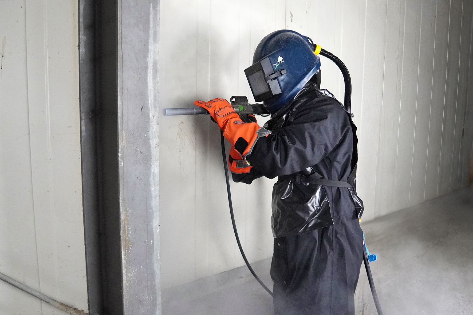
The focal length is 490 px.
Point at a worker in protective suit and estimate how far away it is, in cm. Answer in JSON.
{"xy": [300, 174], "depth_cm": 251.5}
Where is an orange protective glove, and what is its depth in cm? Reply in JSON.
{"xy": [233, 127], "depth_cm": 238.6}
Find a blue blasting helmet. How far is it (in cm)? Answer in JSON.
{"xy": [281, 68], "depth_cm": 244.5}
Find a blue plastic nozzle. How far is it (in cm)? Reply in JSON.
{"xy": [370, 255], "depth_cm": 271.5}
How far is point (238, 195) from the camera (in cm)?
321.6
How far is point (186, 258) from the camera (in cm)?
295.9
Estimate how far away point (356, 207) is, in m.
2.562
